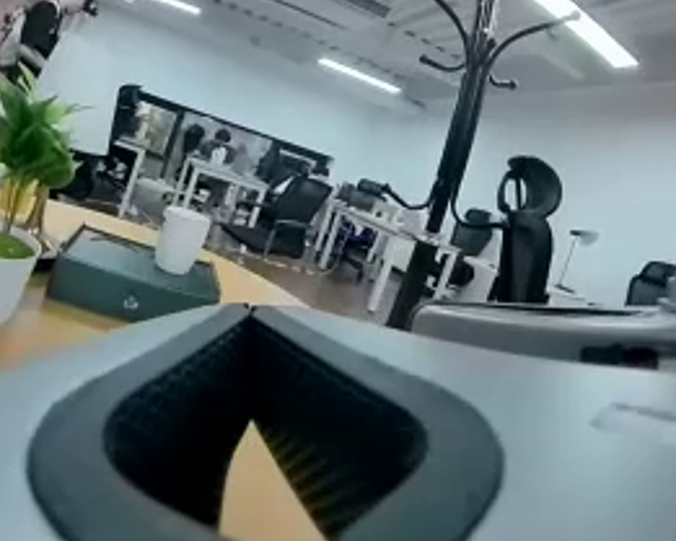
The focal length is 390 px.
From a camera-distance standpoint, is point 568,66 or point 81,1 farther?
point 568,66

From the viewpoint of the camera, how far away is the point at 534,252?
0.946 m

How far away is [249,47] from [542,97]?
3436mm

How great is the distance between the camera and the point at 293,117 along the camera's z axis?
4.574 meters

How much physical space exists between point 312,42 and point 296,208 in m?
2.550

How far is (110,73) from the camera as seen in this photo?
1.498 ft

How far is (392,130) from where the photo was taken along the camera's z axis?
499.3 centimetres

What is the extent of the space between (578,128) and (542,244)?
3.483m

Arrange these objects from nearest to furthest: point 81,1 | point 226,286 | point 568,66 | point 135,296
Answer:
point 135,296
point 226,286
point 81,1
point 568,66

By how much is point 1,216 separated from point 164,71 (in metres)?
4.216

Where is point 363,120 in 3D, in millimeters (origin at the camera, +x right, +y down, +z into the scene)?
(386, -1872, 4842)

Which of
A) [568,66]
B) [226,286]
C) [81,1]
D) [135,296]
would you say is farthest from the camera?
[568,66]

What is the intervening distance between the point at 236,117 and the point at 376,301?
2.655 meters

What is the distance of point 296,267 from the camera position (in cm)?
425.0

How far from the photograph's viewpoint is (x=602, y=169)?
11.078 feet

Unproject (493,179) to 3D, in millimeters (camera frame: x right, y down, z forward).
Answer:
(1801, -938, 4479)

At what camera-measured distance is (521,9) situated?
2723 mm

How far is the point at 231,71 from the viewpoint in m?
4.129

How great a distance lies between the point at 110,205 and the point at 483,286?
403.7cm

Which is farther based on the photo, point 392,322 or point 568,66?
point 568,66

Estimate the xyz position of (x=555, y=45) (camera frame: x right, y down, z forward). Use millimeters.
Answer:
(2075, -1815, 3052)

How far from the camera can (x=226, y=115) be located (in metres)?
4.321
